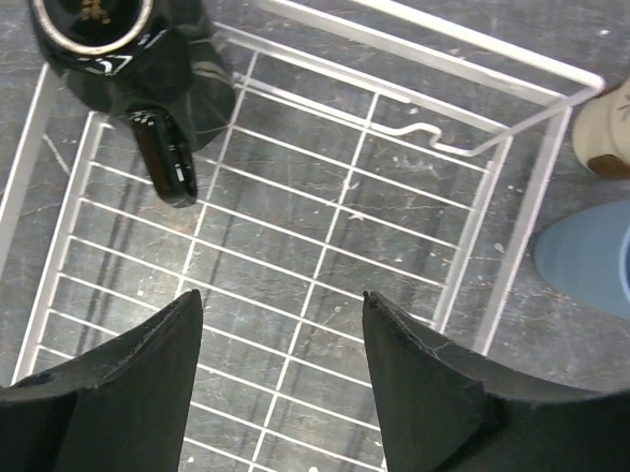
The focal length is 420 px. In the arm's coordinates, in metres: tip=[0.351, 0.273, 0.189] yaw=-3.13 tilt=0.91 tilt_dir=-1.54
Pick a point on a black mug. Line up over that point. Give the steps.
Black mug: pixel (142, 61)
Where the gripper would land: (290, 284)
Error right in the picture: about -0.057 m
Error up in the picture: about 0.098 m
Picture right, in the arm's axes = (cos(yaw), sin(yaw)) = (cos(-3.13), sin(-3.13)) = (-1.000, -0.012)
Picture up, in the arm's axes = (-sin(yaw), cos(yaw)) = (0.012, -1.000)
Move = error right * picture right + error up * picture up = -0.057 * (-1.000, -0.012) + 0.098 * (0.012, -1.000) = (0.058, -0.097) m
Goal = tip + move = (0.351, 0.273) + (0.058, -0.097) = (0.409, 0.176) m
Length of the move = sqrt(0.058^2 + (-0.097)^2) = 0.113 m
Lined up before the move (within 0.02 m)? 0.113 >= 0.02, so no
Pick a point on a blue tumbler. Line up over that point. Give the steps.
Blue tumbler: pixel (583, 251)
Where the gripper would land: (290, 284)
Error right in the picture: about 0.175 m
Error up in the picture: about 0.022 m
Picture right, in the arm's axes = (cos(yaw), sin(yaw)) = (cos(-3.13), sin(-3.13)) = (-1.000, -0.012)
Picture up, in the arm's axes = (-sin(yaw), cos(yaw)) = (0.012, -1.000)
Move = error right * picture right + error up * picture up = 0.175 * (-1.000, -0.012) + 0.022 * (0.012, -1.000) = (-0.175, -0.024) m
Goal = tip + move = (0.351, 0.273) + (-0.175, -0.024) = (0.176, 0.249) m
Length of the move = sqrt((-0.175)^2 + (-0.024)^2) = 0.177 m
Lined up before the move (within 0.02 m)? 0.177 >= 0.02, so no
